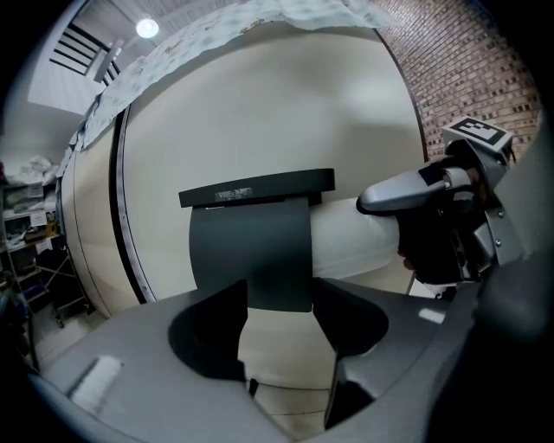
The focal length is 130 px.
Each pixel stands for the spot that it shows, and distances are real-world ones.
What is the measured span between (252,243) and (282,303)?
66mm

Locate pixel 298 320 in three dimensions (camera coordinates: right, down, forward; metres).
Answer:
(0.050, 0.246, 0.266)

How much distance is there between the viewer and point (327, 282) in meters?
0.071

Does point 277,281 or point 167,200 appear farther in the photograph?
point 167,200

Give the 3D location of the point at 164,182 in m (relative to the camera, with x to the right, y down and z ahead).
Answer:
(-0.285, -0.092, 0.261)

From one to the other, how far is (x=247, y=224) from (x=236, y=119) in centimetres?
21.4

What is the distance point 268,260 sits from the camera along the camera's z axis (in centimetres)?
11.2

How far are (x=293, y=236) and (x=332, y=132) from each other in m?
0.189

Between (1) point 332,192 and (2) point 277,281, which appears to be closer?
(2) point 277,281

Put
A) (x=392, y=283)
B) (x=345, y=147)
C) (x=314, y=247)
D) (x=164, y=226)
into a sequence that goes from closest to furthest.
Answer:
1. (x=314, y=247)
2. (x=345, y=147)
3. (x=392, y=283)
4. (x=164, y=226)

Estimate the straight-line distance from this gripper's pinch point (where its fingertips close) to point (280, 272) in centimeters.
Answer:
0.7

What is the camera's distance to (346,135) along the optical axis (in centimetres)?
17.8

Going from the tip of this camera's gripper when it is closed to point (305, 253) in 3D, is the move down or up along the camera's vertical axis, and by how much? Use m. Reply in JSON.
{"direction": "up", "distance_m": 0.024}

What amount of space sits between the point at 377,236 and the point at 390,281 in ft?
0.703

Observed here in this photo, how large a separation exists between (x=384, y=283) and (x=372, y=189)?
0.238 m

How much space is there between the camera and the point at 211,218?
127 mm

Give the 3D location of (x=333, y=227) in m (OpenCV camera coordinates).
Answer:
(0.051, 0.008, 0.113)

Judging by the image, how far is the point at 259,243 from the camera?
114 millimetres

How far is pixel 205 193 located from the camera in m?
0.125

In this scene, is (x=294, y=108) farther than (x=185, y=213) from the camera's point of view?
No

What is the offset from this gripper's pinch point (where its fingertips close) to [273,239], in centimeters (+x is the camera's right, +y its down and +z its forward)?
(-1.2, -3.6, 0.1)

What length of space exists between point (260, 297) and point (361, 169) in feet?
0.758

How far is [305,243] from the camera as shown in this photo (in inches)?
4.17

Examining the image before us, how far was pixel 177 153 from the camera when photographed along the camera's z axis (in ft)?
0.785

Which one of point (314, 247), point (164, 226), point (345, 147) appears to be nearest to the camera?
point (314, 247)

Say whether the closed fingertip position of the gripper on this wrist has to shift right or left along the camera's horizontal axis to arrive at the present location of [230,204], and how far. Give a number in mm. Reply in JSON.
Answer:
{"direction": "left", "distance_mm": 55}

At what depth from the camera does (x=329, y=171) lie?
0.336 feet
